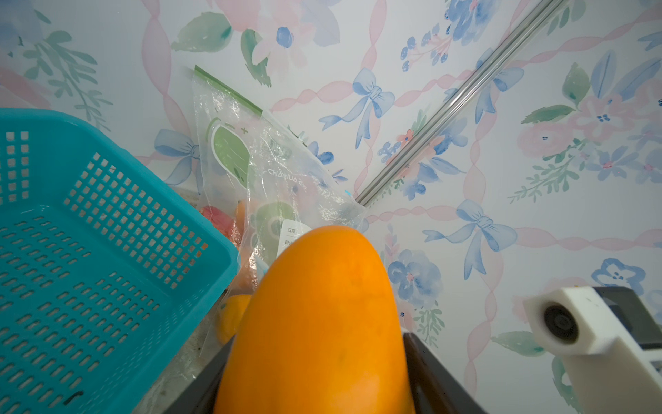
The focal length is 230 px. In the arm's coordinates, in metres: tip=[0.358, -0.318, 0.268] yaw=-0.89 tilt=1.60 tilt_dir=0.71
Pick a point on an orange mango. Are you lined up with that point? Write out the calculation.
Orange mango: pixel (315, 316)
Where the gripper would land, going straight down: (326, 341)
Error right in the picture ≈ -0.023 m
Error up in the picture ≈ -0.017 m, after correcting for the viewing angle (in raw pixels, the point is above the landing spot)
Picture right, in the arm's axes = (cos(yaw), sin(yaw)) = (cos(-0.89), sin(-0.89)) = (0.629, -0.777)
Picture up, in the arm's axes = (-sin(yaw), cos(yaw)) = (0.777, 0.629)
Move = error right × picture right + error up × picture up = -0.023 × (0.629, -0.777) + (-0.017) × (0.777, 0.629) = (-0.028, 0.007) m
Goal = tip + move = (0.358, -0.318) + (-0.028, 0.007) = (0.330, -0.311) m
Length of the move = √((-0.028)² + 0.007²) = 0.029 m
Lined up (within 0.02 m)? 0.029 ≥ 0.02, so no
